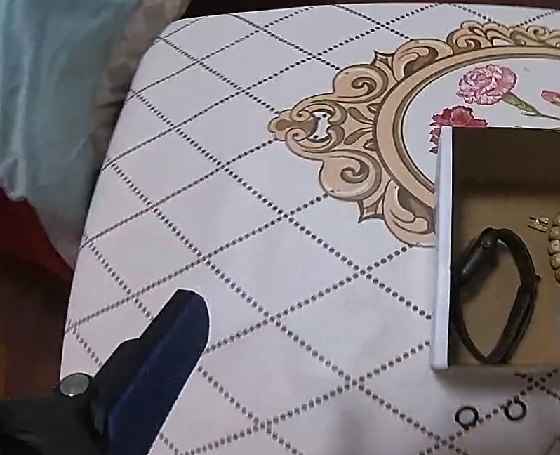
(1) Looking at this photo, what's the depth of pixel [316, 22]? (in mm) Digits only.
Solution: 341
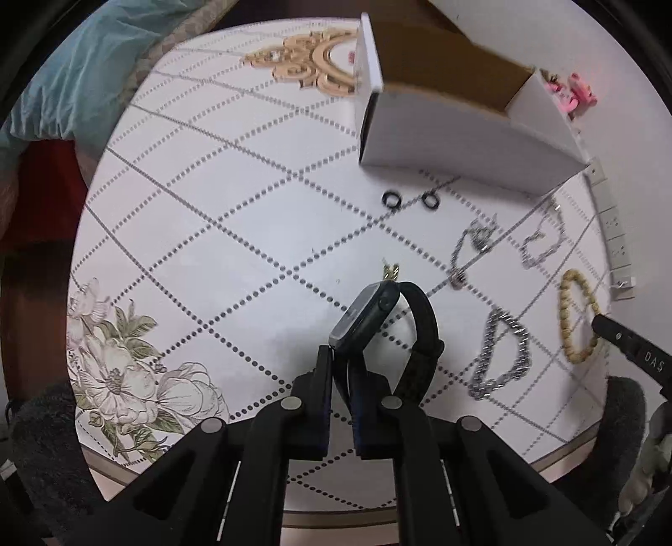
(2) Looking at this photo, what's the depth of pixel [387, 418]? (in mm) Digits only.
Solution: 67
